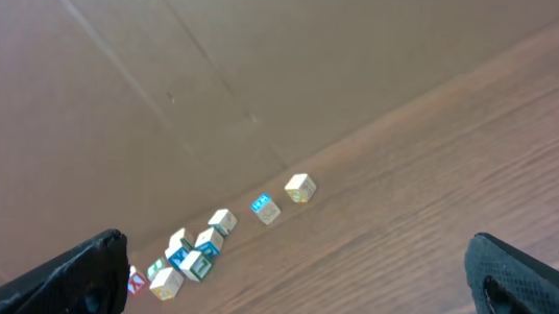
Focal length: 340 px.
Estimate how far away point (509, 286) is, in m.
0.076
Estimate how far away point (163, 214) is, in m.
0.715
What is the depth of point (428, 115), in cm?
51.5
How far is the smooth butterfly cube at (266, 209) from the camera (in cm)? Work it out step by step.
Real span ~ 3.8 cm
Opposite edges: (258, 199), (274, 218)
Apparent span = sqrt((274 - 258)**2 + (218 - 199)**2) = 25 px
Distance = focal length * real span / apparent span = 340 * 3.8 / 25 = 51.7 cm
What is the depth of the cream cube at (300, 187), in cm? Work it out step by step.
Real span ~ 4.1 cm
Opposite edges: (290, 198), (310, 179)
Apparent span = sqrt((310 - 290)**2 + (198 - 179)**2) = 28 px
Distance = focal length * real span / apparent span = 340 * 4.1 / 28 = 49.8 cm
